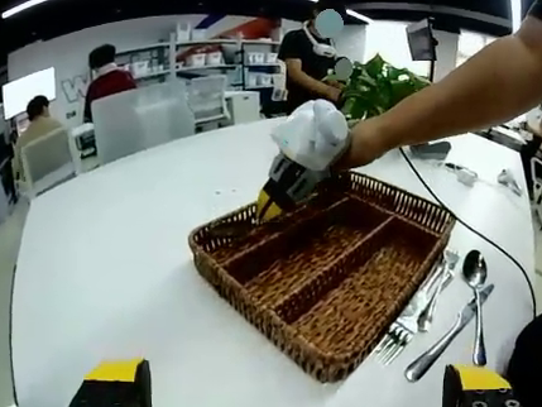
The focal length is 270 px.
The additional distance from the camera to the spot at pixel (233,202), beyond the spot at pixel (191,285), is 193 millimeters.
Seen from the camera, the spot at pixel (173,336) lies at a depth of 252 millimeters.
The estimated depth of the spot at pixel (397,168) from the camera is 685 millimeters.
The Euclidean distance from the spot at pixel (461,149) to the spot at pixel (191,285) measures 1209 millimeters.
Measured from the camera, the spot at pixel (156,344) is 242 millimeters away.
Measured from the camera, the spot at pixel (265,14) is 4747 millimeters away.
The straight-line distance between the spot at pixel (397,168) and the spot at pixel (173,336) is 677 millimeters.
